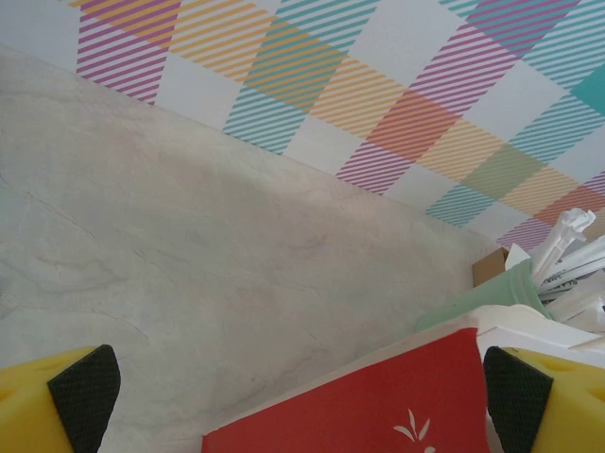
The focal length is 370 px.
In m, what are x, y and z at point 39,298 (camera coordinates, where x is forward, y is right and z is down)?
(0.283, -0.199, 0.055)

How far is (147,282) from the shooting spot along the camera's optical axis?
0.331 meters

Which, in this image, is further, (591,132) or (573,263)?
(591,132)

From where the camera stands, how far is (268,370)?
340mm

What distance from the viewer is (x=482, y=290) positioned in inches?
15.52

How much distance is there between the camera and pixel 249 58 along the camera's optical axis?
1.350 ft

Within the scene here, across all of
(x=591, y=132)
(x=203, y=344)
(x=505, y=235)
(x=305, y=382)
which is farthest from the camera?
(x=505, y=235)

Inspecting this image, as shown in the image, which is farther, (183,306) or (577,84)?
(577,84)

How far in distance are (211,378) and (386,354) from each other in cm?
23.2

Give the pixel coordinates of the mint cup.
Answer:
(482, 302)

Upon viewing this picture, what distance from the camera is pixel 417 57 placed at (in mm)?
411

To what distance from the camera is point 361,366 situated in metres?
0.131

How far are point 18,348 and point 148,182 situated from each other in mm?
191

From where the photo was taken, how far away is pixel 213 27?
385mm

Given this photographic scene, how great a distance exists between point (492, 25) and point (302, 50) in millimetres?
201

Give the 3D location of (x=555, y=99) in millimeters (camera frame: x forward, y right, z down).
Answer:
(454, 319, -159)

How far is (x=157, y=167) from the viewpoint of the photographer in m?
0.407

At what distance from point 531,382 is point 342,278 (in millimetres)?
373
